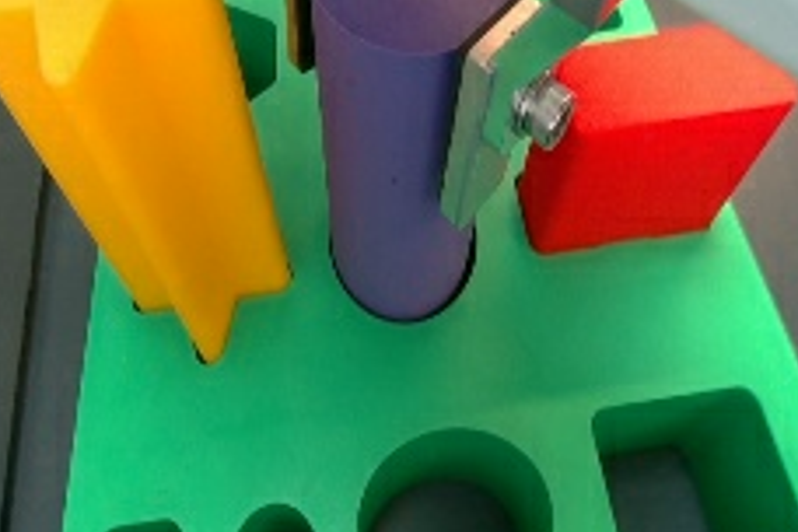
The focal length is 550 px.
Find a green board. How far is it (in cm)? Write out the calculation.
Location: (320, 411)
Endpoints: (85, 365), (796, 365)
Apparent size = 796 - 85 = 711 px
Actual size ≈ 22.6 cm
Depth = focal length × actual size / apparent size = 550 × 22.6 / 711 = 17.5 cm
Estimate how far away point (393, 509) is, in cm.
20.1
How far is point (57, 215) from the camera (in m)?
0.269
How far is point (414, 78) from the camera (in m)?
0.120
